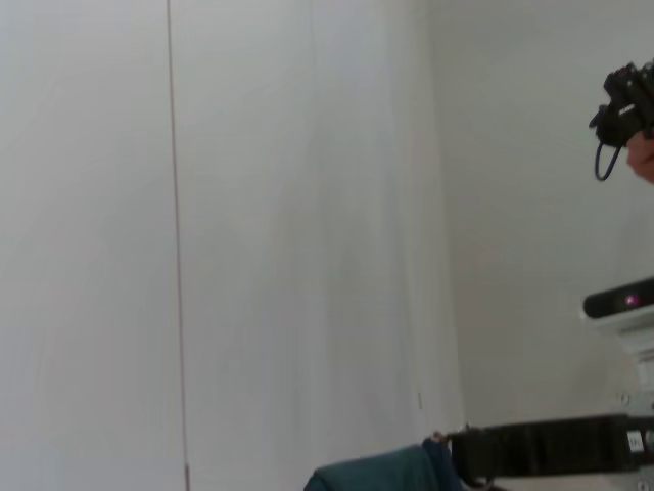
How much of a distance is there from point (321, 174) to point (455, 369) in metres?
0.78

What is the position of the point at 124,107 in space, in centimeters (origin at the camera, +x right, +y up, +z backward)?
(-17.8, 12.8, -57.0)

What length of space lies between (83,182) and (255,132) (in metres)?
0.30

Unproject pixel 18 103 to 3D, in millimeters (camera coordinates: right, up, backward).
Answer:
(-224, 108, -468)

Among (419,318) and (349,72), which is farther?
(419,318)

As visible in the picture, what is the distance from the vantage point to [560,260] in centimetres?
153.8

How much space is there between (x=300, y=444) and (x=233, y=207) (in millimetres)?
308

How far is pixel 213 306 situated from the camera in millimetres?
649

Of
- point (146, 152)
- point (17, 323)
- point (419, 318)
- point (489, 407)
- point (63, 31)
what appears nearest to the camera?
point (17, 323)

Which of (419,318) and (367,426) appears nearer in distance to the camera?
(367,426)

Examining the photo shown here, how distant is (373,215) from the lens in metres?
1.13

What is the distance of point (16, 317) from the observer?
1.453ft

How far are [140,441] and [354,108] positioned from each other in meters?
0.74

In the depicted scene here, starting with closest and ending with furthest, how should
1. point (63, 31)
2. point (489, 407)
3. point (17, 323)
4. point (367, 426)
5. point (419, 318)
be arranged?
point (17, 323) → point (63, 31) → point (367, 426) → point (419, 318) → point (489, 407)

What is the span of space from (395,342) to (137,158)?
698 mm

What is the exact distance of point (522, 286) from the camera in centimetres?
156.2

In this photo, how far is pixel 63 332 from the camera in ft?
1.56

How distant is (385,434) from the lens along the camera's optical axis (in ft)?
3.40

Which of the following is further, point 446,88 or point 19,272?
point 446,88

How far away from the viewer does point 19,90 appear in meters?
0.47

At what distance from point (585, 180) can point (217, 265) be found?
3.852ft

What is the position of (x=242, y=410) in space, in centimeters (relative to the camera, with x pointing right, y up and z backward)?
(-8.3, -17.5, -67.2)

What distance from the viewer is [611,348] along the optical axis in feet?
4.81
